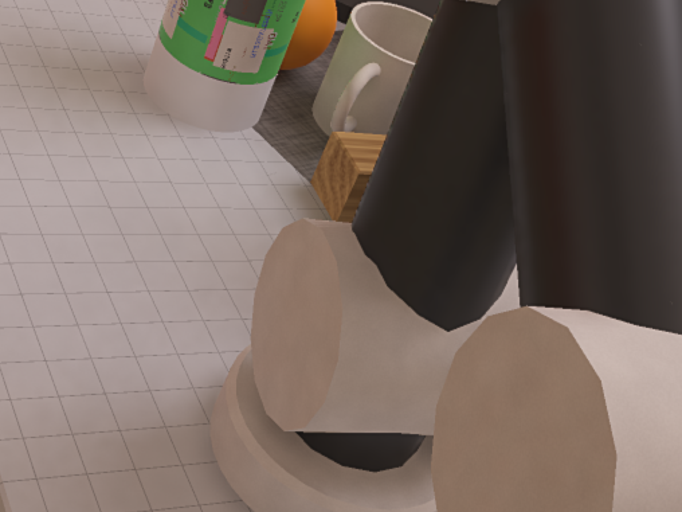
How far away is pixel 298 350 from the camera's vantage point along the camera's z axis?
1.945 feet

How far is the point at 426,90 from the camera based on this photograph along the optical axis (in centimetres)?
54.1

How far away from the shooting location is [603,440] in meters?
0.375

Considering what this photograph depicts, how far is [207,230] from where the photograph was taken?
79.4 cm

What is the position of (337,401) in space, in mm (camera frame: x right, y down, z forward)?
(-2, 64, 568)

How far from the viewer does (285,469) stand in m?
0.610

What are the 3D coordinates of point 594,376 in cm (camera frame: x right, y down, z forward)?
(7.3, 3.5, 38.1)

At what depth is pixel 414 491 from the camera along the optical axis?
0.631 m

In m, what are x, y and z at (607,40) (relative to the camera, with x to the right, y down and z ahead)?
(0.091, -0.074, 0.451)

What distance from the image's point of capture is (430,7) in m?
1.137

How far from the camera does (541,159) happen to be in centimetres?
45.2

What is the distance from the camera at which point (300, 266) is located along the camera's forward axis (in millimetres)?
599
